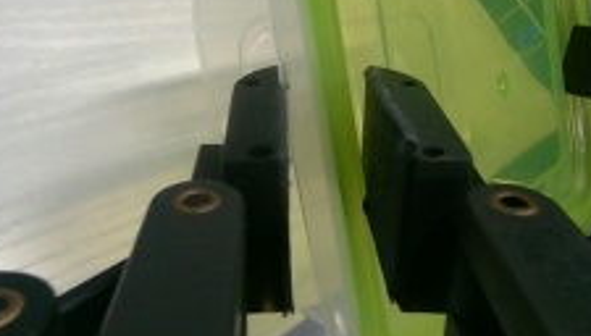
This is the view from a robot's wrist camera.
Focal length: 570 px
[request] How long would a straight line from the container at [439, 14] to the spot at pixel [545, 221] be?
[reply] Somewhere around 13.4cm.
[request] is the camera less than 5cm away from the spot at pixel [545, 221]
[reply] No
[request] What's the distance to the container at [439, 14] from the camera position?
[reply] Estimated at 19.0cm.
